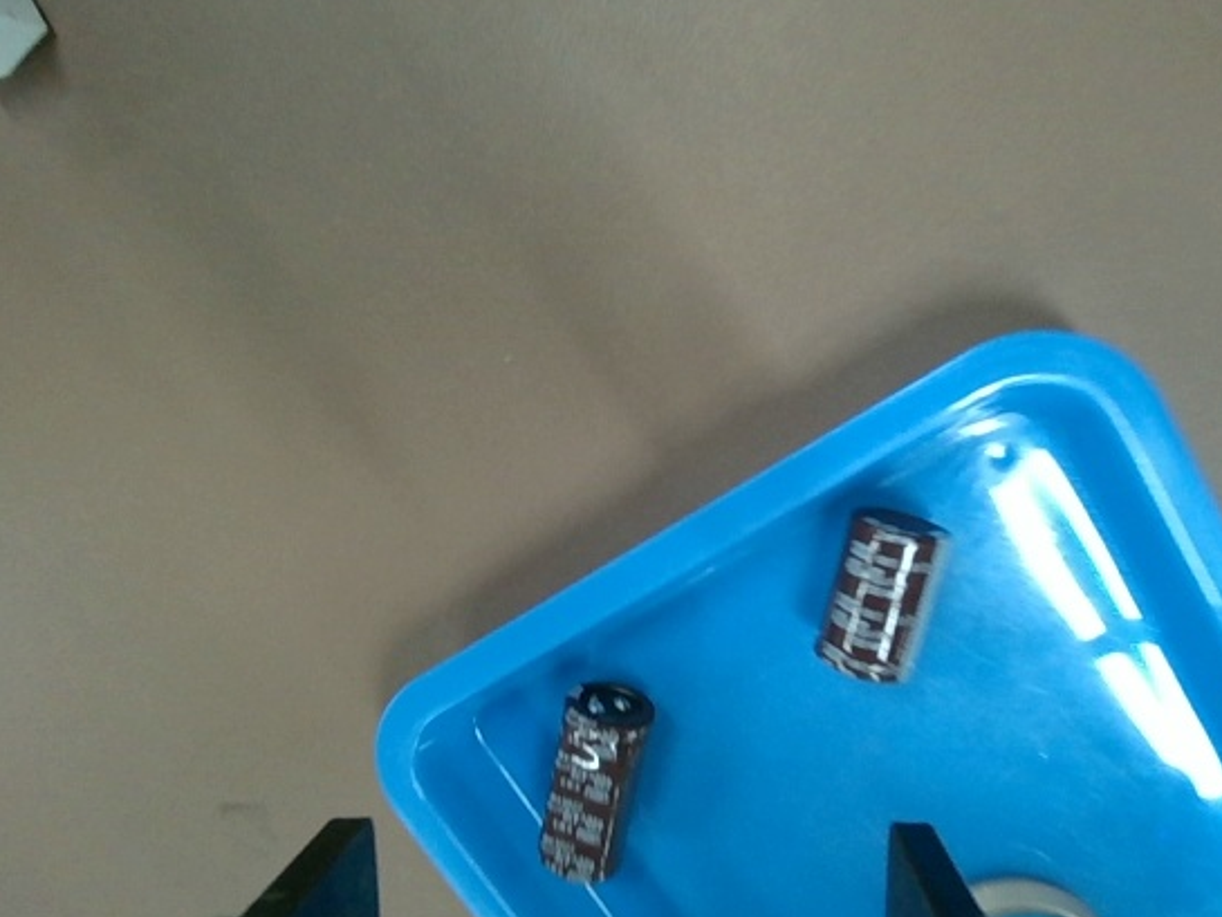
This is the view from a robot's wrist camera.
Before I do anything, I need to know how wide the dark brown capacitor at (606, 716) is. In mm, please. Around 25 mm
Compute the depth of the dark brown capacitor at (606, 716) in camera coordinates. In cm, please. Around 27.2 cm
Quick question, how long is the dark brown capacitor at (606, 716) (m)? Around 0.065 m
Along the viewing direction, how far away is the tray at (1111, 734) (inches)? Around 10.9 in
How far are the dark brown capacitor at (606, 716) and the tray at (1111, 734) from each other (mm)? Around 162 mm
